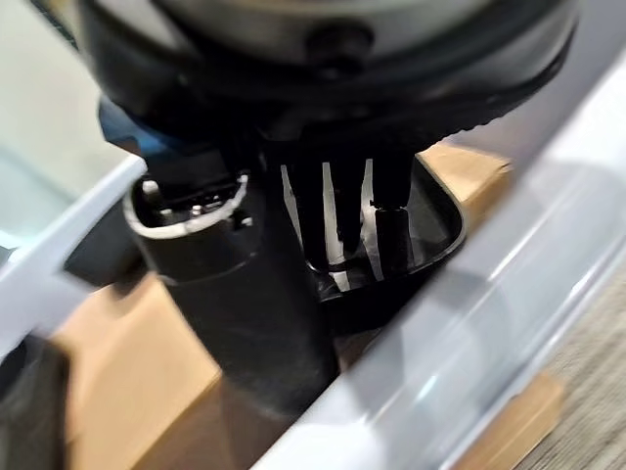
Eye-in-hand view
As the crow flies, the surface at (437,324) to the surface at (537,266) is 3.9 cm.
Seen from the camera, the surface at (190,262) lies at a depth of 5.4 cm.
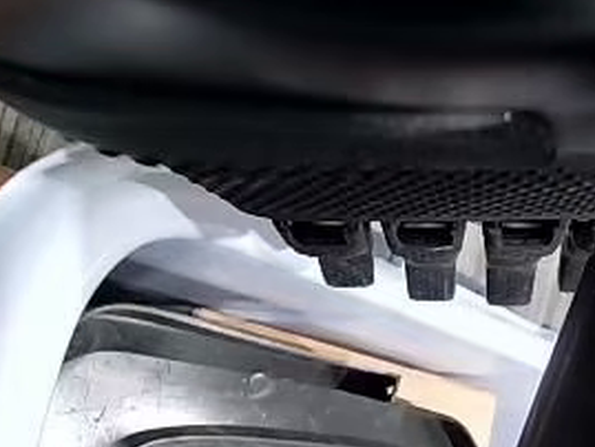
As the crow flies, the surface at (264,432) to the surface at (578,414) is 28.2 cm.
Seen from the camera, the surface at (264,432) lies at a depth of 32.2 cm.
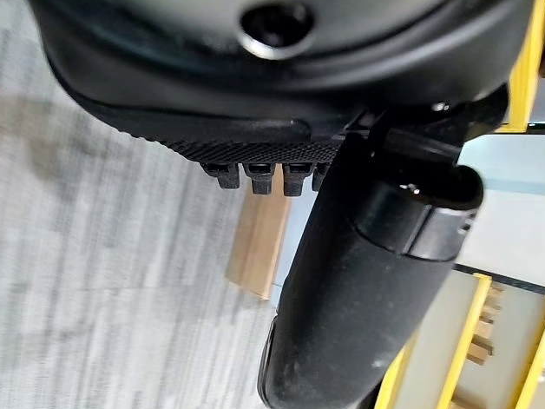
As the crow flies, the surface at (270,131) to the surface at (147,42) is 2.8 cm.
Seen from the camera, the surface at (160,263) lies at a depth of 68.2 cm.
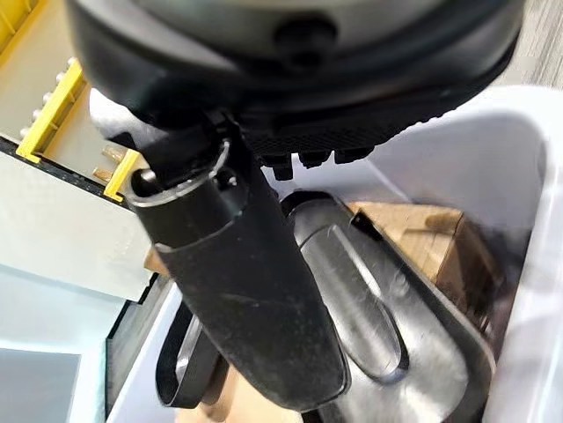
As the crow flies, the surface at (482,239) to the surface at (460,263) is 2.5 cm.
Seen from the camera, the surface at (460,263) lies at a depth of 19.5 cm.
